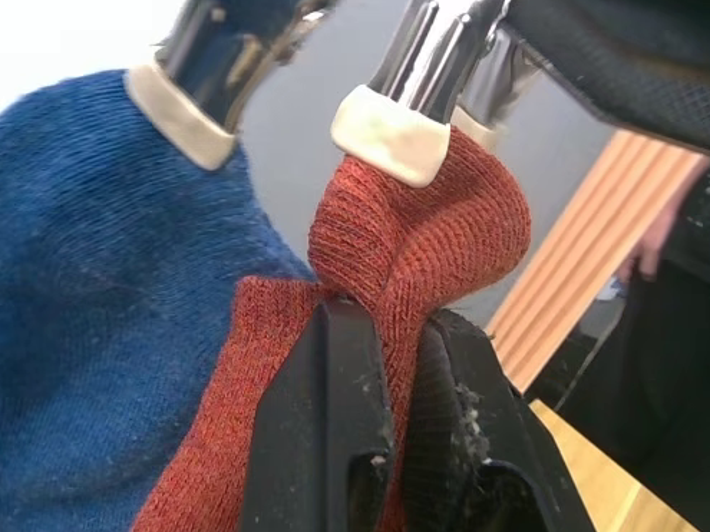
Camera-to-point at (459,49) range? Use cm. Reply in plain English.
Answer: From the lens, the point at (459,49) is about 9.8cm away.
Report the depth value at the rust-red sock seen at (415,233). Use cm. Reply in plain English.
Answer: The range from the camera to the rust-red sock seen at (415,233) is 9.3cm.
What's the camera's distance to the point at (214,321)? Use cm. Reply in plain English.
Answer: The point at (214,321) is at a depth of 12.3cm.
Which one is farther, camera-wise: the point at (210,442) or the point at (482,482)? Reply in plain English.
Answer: Of the point at (210,442) and the point at (482,482), the one sitting further away is the point at (210,442).
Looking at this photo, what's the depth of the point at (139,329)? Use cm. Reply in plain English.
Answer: The point at (139,329) appears at a camera distance of 12.5cm.
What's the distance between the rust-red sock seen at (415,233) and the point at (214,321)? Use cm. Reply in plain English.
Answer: The rust-red sock seen at (415,233) and the point at (214,321) sit about 5.4cm from each other.
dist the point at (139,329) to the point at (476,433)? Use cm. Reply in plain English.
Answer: The segment joining the point at (139,329) and the point at (476,433) has a length of 8.7cm.
